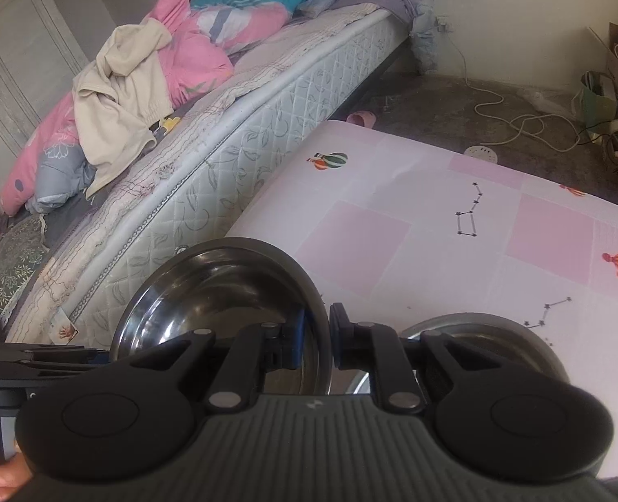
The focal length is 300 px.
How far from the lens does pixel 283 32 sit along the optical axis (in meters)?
0.903

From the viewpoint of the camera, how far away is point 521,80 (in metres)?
1.074

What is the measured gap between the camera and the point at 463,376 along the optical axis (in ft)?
0.201

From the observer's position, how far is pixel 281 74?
2.179ft

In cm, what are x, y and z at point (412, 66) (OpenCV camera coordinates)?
(55.3, -98.9, 135.4)

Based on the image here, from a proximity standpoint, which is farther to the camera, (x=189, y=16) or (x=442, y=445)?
(x=189, y=16)

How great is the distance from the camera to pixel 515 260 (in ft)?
0.814

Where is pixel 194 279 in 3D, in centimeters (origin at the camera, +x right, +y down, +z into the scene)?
(-7.1, 1.8, 17.9)

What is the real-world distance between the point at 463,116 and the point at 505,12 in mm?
618

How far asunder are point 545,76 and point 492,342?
1.577 meters

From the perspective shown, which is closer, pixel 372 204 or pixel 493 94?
pixel 372 204

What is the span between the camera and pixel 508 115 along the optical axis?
102.1 cm

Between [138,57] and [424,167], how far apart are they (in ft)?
2.453

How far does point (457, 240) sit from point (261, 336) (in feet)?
0.841

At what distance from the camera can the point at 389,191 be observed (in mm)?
351

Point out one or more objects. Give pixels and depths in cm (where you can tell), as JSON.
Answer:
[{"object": "table", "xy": [433, 234], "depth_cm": 29.8}, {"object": "round socket strip", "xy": [481, 154]}]

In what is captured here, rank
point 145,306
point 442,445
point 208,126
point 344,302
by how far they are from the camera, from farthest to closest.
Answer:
point 208,126 → point 344,302 → point 145,306 → point 442,445

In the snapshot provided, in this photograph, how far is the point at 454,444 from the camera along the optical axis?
0.135 ft
